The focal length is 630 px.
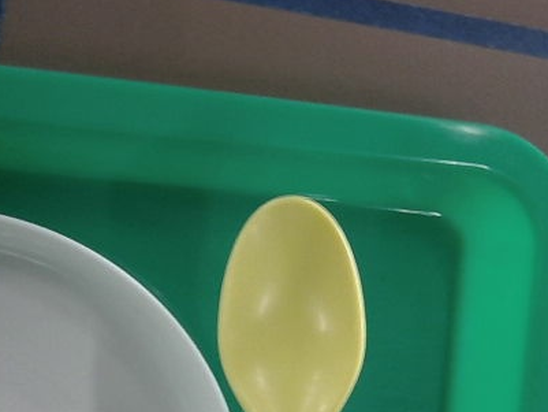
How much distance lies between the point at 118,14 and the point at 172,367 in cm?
11.6

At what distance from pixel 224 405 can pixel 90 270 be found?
0.179ft

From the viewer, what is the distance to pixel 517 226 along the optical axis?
0.659 ft

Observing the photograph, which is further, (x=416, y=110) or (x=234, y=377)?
(x=416, y=110)

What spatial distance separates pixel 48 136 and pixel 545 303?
0.155 metres

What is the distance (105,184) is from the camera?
7.85 inches

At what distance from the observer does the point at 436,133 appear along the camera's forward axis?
188 millimetres

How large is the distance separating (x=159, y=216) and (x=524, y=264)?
0.115 meters

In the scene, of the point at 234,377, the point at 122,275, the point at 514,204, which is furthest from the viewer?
the point at 514,204

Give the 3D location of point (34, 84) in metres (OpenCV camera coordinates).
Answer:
(-0.064, -0.033, 0.170)

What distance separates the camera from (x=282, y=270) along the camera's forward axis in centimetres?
15.6

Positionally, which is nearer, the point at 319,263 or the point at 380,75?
the point at 319,263

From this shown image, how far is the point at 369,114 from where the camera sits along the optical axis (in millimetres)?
184

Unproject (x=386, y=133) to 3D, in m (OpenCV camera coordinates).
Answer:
(0.032, -0.021, 0.185)

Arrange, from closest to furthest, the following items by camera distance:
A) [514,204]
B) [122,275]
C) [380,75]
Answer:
[122,275], [514,204], [380,75]

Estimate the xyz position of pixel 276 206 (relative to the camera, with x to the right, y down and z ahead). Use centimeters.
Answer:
(0.1, 0.0, 16.1)

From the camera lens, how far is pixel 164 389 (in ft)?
0.615

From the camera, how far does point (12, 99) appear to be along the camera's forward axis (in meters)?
0.169

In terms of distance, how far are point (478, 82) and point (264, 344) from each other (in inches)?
5.28

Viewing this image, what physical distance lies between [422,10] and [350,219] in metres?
0.079

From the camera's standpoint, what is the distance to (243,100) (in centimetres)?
17.8

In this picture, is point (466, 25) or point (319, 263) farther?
point (466, 25)

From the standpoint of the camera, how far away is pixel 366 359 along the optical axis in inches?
8.20
